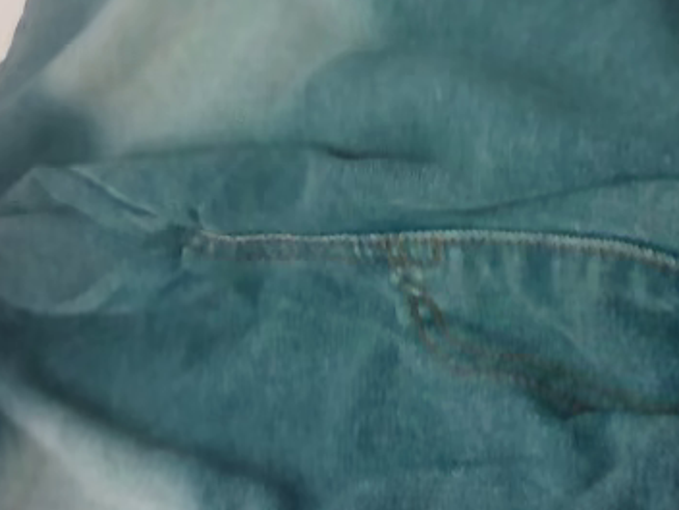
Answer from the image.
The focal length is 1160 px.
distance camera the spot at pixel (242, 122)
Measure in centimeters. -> About 39.3 cm.
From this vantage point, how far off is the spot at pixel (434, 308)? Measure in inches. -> Somewhere near 12.4 in.
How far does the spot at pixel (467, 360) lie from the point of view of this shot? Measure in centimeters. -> It's about 30.3 cm away.
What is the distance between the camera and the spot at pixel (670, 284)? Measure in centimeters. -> Estimated at 25.3 cm.
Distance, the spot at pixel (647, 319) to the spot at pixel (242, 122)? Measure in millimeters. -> Around 178 mm.
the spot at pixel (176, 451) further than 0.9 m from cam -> nope
